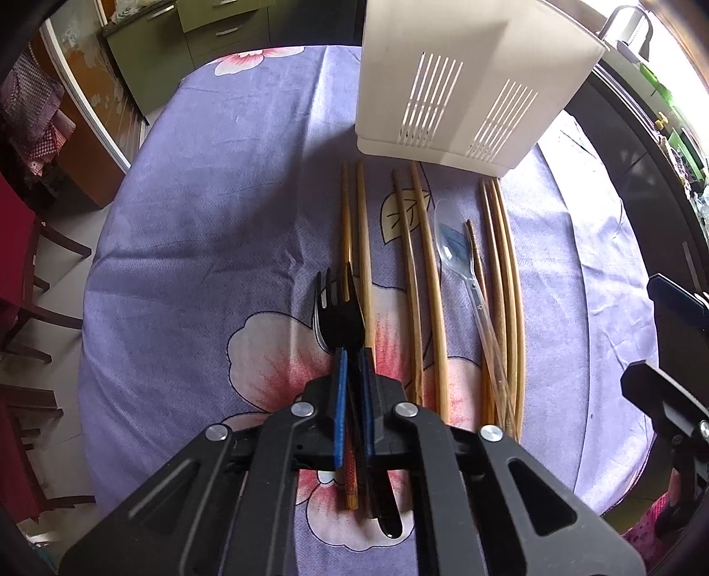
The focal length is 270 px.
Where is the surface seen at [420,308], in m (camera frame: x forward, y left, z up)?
(0.160, -0.041, -0.011)

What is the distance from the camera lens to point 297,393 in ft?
0.461

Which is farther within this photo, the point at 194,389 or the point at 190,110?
the point at 190,110

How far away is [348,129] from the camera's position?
7.88 inches

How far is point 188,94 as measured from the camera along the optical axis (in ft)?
0.708

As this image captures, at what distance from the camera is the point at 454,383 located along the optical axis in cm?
14.9

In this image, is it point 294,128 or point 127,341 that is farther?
point 294,128

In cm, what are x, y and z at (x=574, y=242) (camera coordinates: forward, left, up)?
(18.8, -20.6, 4.5)

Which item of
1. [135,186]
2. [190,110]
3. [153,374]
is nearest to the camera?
[153,374]

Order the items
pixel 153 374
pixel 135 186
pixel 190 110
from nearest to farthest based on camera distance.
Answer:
pixel 153 374 → pixel 135 186 → pixel 190 110

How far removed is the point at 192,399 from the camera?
13.3 centimetres

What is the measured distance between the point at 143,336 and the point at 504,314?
24.0cm

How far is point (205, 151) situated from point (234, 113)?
5.5 cm

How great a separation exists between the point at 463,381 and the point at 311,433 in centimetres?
11.0

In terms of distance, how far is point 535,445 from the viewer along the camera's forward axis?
138 mm

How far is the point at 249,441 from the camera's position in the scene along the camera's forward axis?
6.9 centimetres

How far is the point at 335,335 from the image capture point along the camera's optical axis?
0.488ft

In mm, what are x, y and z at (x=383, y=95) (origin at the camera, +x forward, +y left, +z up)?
(135, -19, 119)

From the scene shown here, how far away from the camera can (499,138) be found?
0.503 ft

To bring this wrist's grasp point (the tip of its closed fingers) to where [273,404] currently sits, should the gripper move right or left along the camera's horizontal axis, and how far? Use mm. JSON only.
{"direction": "left", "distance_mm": 43}

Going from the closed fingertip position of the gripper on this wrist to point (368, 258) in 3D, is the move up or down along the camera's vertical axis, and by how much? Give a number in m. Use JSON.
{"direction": "up", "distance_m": 0.054}

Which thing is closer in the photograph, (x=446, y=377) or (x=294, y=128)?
(x=446, y=377)

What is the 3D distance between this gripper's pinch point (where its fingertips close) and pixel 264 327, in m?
0.055

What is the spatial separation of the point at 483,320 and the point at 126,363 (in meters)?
0.237

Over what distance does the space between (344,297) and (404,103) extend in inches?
5.00

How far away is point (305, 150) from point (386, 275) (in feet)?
0.383

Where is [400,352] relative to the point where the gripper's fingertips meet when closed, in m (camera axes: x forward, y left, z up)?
(0.021, -0.028, -0.001)
